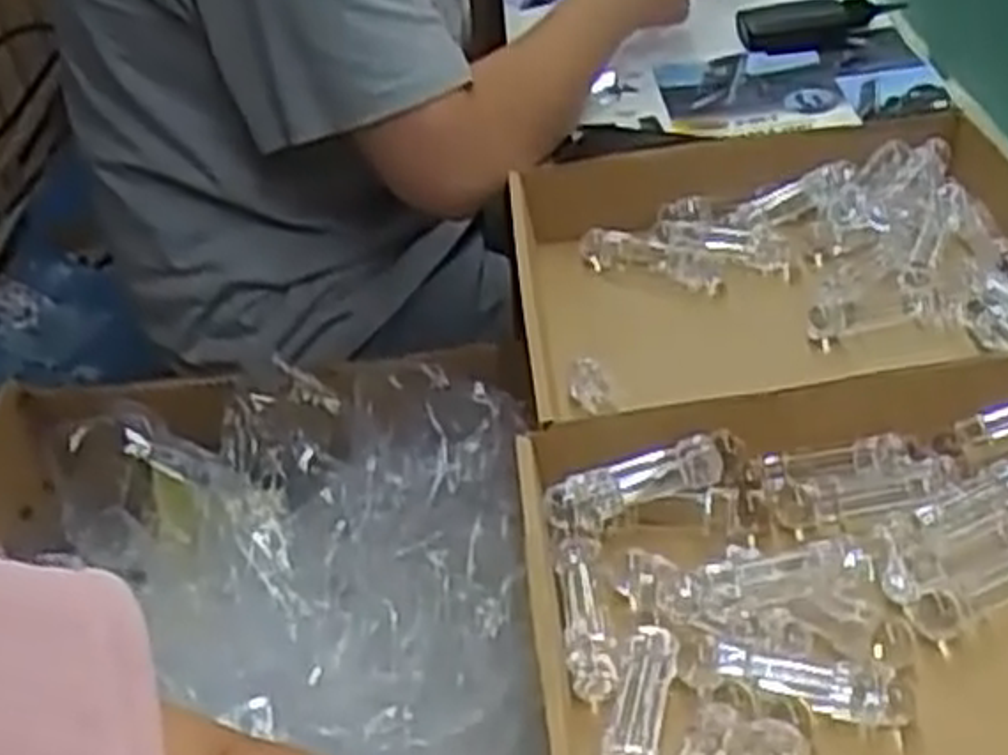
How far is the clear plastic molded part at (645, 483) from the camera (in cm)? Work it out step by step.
Edges: (546, 515), (725, 457)
Physical span: about 8.6 cm
Span in the image = sqrt((725 - 546)^2 + (515 - 457)^2) = 188 px
Focal length: about 1240 px
Depth = focal length * physical span / span in the image = 1240 * 8.6 / 188 = 56.7 cm
